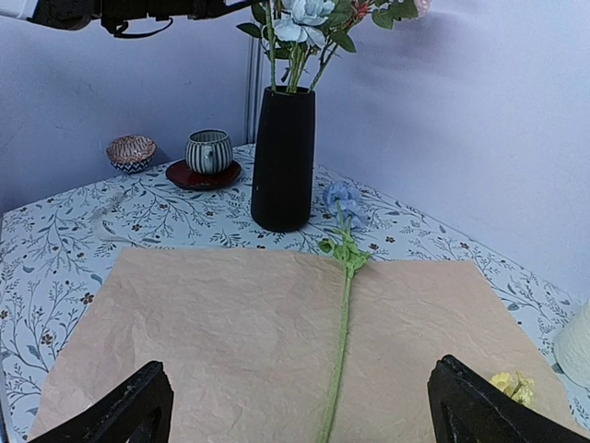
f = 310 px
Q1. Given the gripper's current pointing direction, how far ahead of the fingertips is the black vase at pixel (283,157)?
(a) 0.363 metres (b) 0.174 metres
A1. a

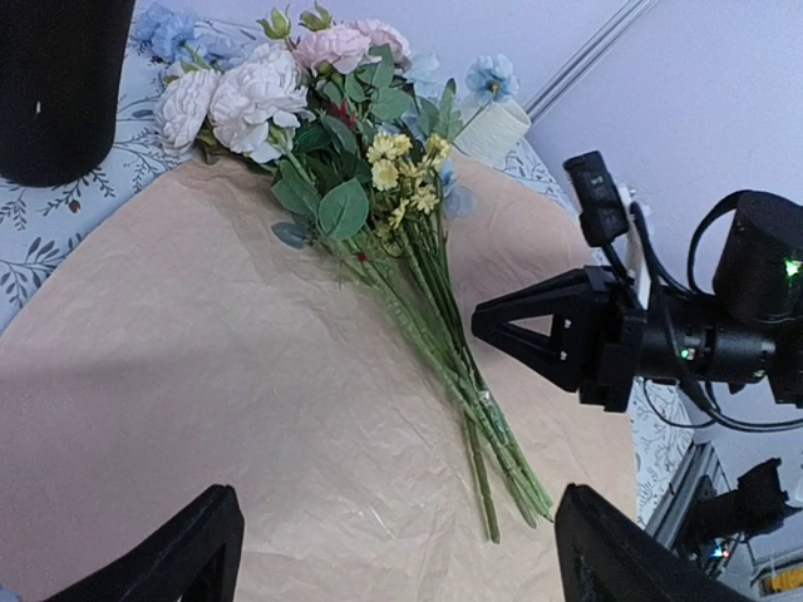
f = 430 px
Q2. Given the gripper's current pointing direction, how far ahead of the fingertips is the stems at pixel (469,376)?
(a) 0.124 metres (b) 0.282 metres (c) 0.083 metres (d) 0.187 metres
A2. d

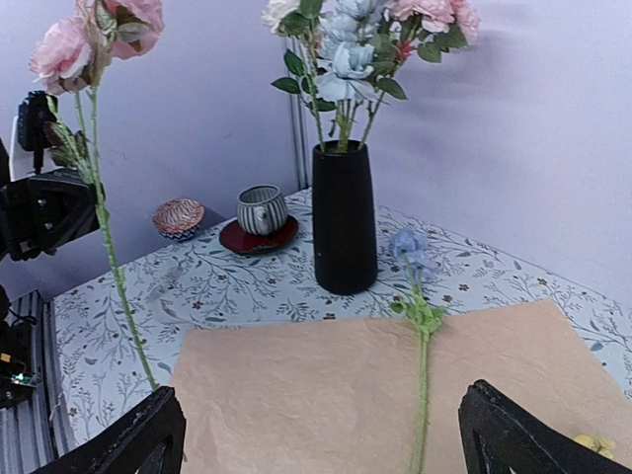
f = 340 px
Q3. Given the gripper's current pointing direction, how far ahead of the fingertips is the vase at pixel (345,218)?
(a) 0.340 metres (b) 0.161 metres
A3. a

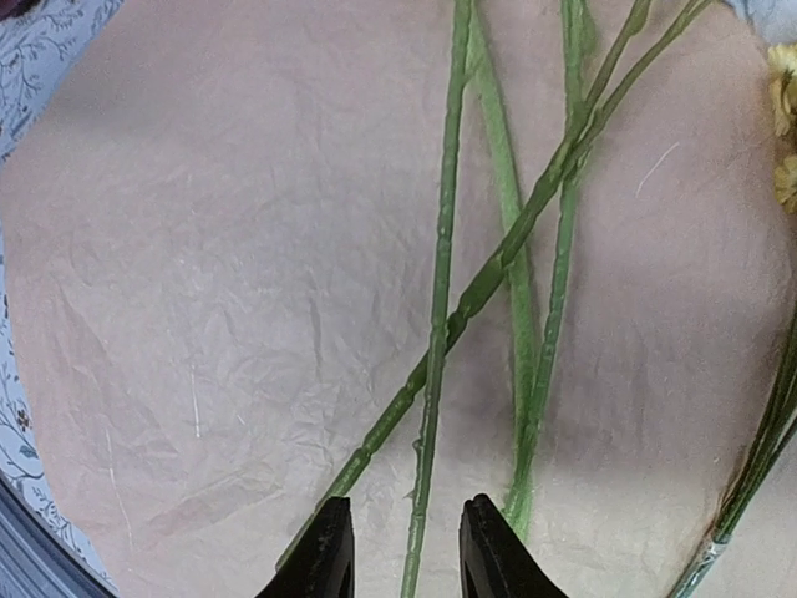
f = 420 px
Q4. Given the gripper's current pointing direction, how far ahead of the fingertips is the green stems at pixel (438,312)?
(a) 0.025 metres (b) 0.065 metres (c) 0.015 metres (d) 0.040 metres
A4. b

